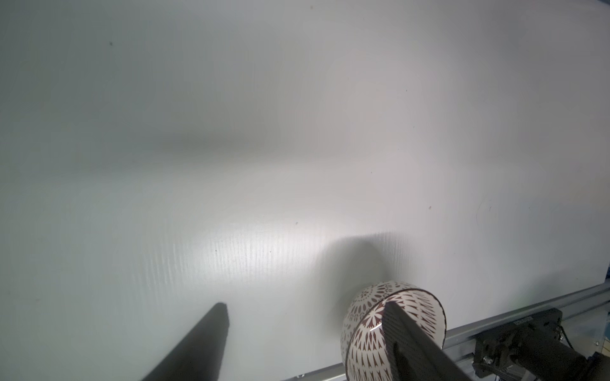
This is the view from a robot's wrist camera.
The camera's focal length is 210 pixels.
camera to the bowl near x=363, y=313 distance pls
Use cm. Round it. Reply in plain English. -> Somewhere near 19 centimetres.
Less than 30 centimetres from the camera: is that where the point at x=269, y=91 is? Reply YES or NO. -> YES.
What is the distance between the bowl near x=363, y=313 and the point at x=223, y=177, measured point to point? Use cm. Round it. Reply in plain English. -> About 17 centimetres.
